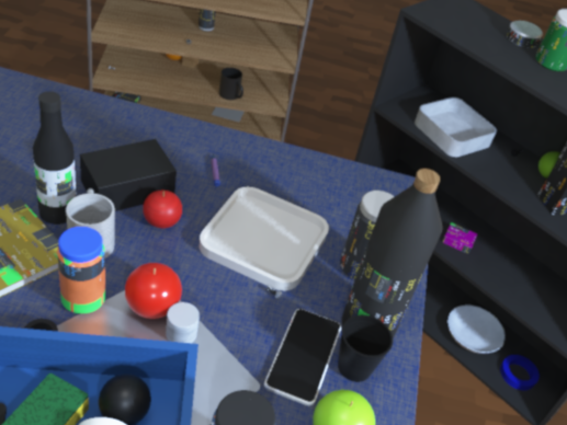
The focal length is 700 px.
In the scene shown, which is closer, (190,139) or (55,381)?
(55,381)

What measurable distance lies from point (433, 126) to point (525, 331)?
0.797 metres

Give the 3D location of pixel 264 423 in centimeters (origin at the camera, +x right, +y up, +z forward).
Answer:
(-2.2, -24.5, 81.6)

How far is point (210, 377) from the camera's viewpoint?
3.257 feet

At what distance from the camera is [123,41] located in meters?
2.221

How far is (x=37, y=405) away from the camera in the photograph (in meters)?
0.878

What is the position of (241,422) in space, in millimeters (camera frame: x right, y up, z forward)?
(-48, -243, 812)

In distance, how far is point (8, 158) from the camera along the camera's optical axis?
124.9 centimetres

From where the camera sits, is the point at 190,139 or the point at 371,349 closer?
the point at 371,349

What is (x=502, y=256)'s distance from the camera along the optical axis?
83.07 inches

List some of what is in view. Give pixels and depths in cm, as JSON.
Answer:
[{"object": "bottle", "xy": [397, 253], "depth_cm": 93.9}, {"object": "ball", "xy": [125, 399], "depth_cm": 87.5}, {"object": "jar", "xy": [81, 270], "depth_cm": 96.3}, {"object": "cylinder", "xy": [182, 322], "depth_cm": 99.8}]

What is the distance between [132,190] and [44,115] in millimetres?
211

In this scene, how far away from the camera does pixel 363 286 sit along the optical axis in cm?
101.4

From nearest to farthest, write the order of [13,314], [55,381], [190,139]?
[55,381] < [13,314] < [190,139]

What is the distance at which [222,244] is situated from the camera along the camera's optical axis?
1.178m

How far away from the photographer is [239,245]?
1.183 m

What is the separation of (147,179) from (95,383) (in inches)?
14.60

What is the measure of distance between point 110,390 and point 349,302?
0.378 meters
